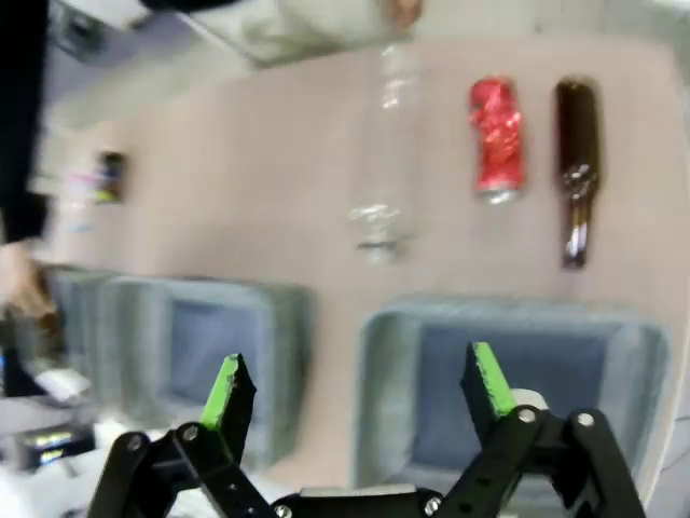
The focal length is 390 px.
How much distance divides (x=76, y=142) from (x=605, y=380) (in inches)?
44.05

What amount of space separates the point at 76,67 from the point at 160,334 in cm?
351.0

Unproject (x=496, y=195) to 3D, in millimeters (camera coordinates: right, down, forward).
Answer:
(165, -76, 400)

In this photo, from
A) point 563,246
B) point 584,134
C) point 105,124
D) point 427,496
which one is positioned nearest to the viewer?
point 427,496

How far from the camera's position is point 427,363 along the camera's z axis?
0.409 m

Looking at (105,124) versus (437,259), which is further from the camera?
(105,124)

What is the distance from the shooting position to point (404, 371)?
410mm

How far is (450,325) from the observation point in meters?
0.402

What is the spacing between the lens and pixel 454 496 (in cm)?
6.9

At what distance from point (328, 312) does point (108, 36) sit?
11.095ft

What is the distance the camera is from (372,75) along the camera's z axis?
0.469 meters

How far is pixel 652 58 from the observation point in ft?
1.047

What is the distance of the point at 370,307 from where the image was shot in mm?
451

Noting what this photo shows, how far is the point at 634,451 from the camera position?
26.3 cm

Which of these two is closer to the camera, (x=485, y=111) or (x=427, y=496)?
(x=427, y=496)

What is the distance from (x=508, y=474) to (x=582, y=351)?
347 millimetres

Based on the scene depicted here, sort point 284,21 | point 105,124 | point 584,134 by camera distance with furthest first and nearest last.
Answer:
point 105,124 > point 284,21 > point 584,134

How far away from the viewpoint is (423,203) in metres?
0.434

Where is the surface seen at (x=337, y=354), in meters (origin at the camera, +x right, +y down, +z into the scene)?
(-0.007, 0.105, 0.461)

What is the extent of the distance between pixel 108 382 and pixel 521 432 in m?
0.630

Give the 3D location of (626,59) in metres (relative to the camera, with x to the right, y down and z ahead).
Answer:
(0.342, -0.249, 0.335)

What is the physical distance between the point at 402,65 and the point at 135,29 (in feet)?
9.361

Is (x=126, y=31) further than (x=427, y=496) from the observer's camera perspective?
Yes
